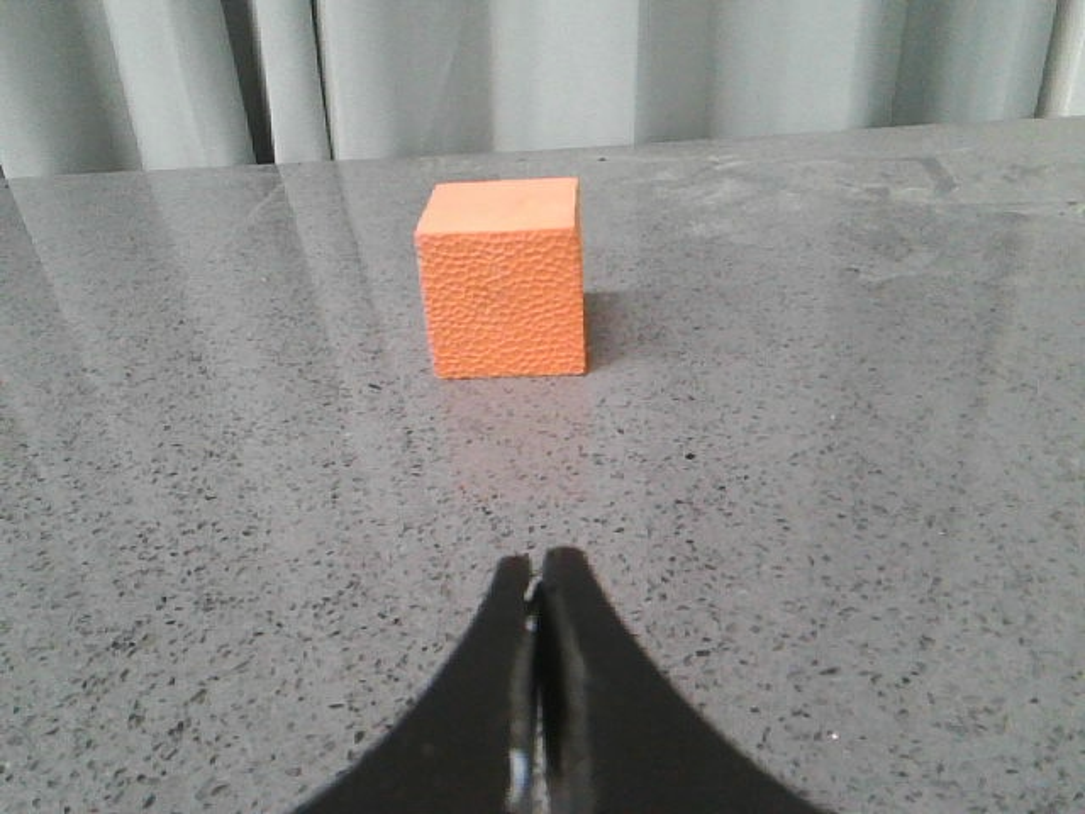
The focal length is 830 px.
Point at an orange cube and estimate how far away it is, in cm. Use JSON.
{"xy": [502, 277], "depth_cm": 30.1}
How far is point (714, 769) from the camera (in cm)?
6.6
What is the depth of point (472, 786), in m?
0.064
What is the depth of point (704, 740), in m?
0.071
